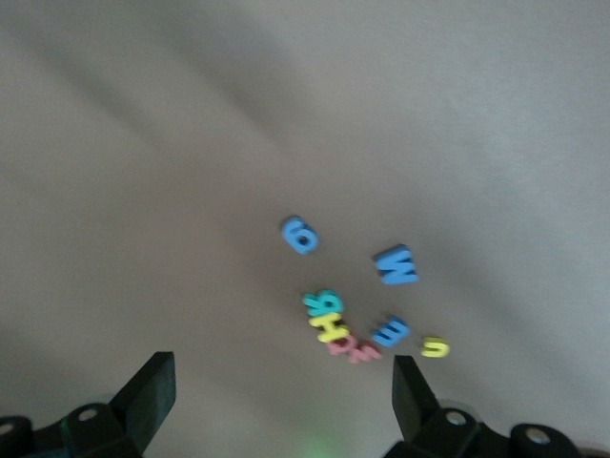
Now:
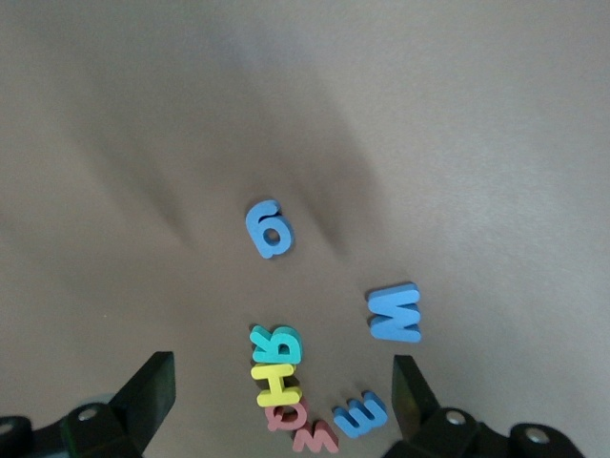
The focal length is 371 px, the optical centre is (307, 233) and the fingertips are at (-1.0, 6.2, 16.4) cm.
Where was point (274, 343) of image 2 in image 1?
[321, 302]
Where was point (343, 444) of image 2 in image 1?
[383, 351]
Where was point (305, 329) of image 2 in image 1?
[339, 288]
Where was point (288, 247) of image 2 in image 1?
[316, 245]
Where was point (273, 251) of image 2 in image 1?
[306, 248]
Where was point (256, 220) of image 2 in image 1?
[290, 232]
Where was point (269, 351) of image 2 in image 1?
[319, 307]
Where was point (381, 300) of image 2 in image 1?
[384, 260]
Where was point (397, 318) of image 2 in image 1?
[399, 269]
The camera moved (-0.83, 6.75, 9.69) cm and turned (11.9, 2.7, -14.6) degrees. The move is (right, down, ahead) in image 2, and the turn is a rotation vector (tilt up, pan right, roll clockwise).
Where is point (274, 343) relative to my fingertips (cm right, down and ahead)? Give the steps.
Match in image 1: (321, 302)
Lens distortion: small
Without the rotation = (321, 302) rotated by (-11.9, -2.7, 14.6) degrees = (275, 385)
Disparity in y = 385 − 343 = 42 px
Pixels from centre = 385 − 233 = 152 px
Depth = (focal length × move down − pixels from centre × move ahead) ÷ disparity = (371 × 6.75 − 152 × 9.69) ÷ 42 = (2504.25 − 1472.88) ÷ 42 = 1031.37 ÷ 42 = 24.6 cm
Right of the camera = (x − centre x) × depth ÷ focal length = (274 − 307) × 24.6 ÷ 371 = -2.2 cm
Down from the camera = (y − centre y) × depth ÷ focal length = (343 − 233) × 24.6 ÷ 371 = 7.3 cm
Offset = (right, down, depth) − fingertips = (-2.2, 7.3, 24.6) − (-1.0, 6.2, 16.4) = (-1.2, 1.1, 8.2) cm
Between the fingers? no
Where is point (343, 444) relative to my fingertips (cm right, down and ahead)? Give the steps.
Match in image 1: (383, 351)
Lens distortion: small
Without the rotation = (383, 351) rotated by (-11.9, -2.7, 14.6) degrees = (326, 457)
Disparity in x = 326 − 343 = -17 px
Pixels from centre = 326 − 307 = 19 px
Depth = (focal length × move right − pixels from centre × move ahead) ÷ disparity = (371 × (-0.83) − 19 × 9.69) ÷ (-17) = (-307.93 − 184.11) ÷ (-17) = -492.04 ÷ (-17) = 28.9 cm
Right of the camera ≈ 2.8 cm
Down from the camera ≈ 16.6 cm
Offset = (right, down, depth) − fingertips = (2.8, 16.6, 28.9) − (-1.0, 6.2, 16.4) = (3.8, 10.4, 12.5) cm
Between the fingers? no
